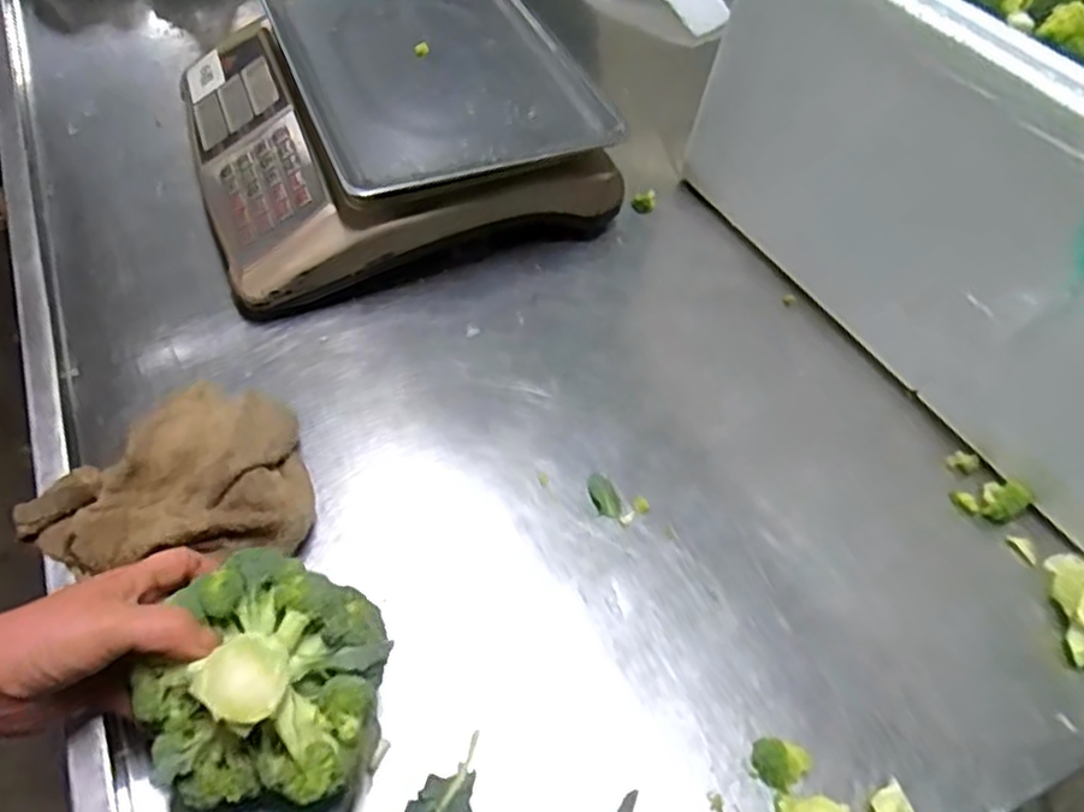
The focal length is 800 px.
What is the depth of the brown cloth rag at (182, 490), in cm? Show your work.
Opposite edges: (13, 511), (312, 479)
Real span ≈ 19.7 cm
Span in pixels = √((312 - 13)² + (511 - 479)²) = 301 px
Distance = focal length · real span / span in pixels = 800 · 19.7 / 301 = 52.4 cm
